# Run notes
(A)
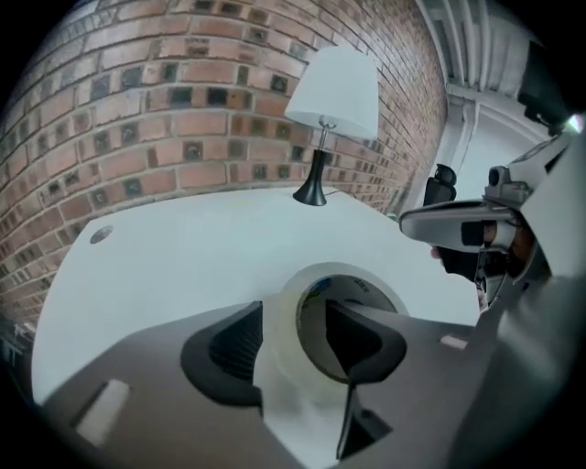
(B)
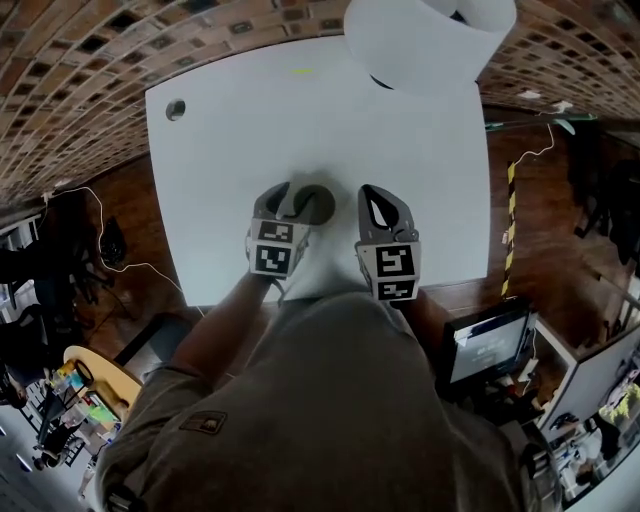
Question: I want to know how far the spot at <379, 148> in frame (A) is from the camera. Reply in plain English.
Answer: The spot at <379, 148> in frame (A) has a depth from the camera of 58.3 cm.

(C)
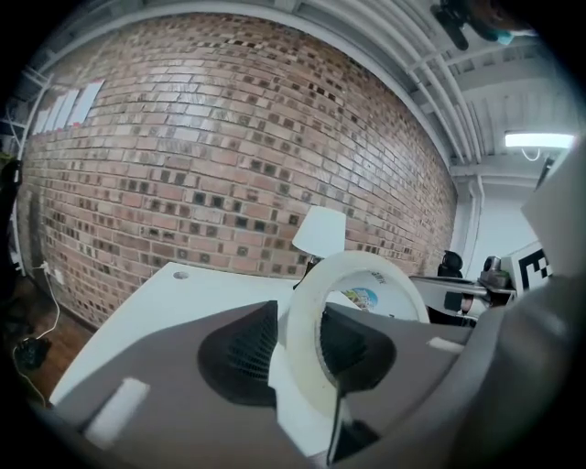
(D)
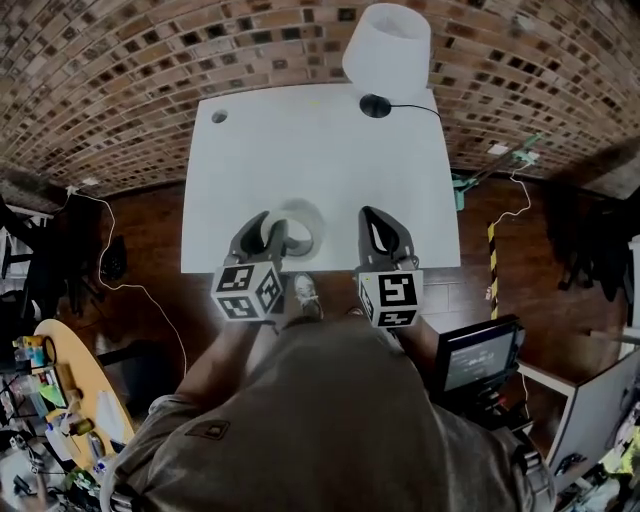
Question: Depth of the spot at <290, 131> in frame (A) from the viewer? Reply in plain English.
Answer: The spot at <290, 131> in frame (A) is at a depth of 33.1 cm.

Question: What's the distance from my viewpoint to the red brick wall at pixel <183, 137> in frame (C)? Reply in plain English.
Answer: The red brick wall at pixel <183, 137> in frame (C) has a depth from the camera of 39.8 cm.

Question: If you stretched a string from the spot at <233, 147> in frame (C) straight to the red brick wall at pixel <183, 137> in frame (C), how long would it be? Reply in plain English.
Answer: Taking depth into account, the spot at <233, 147> in frame (C) and the red brick wall at pixel <183, 137> in frame (C) are 21.8 cm apart.

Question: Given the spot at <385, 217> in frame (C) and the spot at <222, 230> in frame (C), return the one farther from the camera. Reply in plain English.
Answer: Given the spot at <385, 217> in frame (C) and the spot at <222, 230> in frame (C), the farther one from the lens is the spot at <385, 217> in frame (C).

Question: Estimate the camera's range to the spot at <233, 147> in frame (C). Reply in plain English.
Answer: By my estimate, the spot at <233, 147> in frame (C) is 47.5 cm from the camera.

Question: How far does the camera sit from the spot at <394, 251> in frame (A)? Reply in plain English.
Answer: The distance from the camera to the spot at <394, 251> in frame (A) is 24.6 cm.

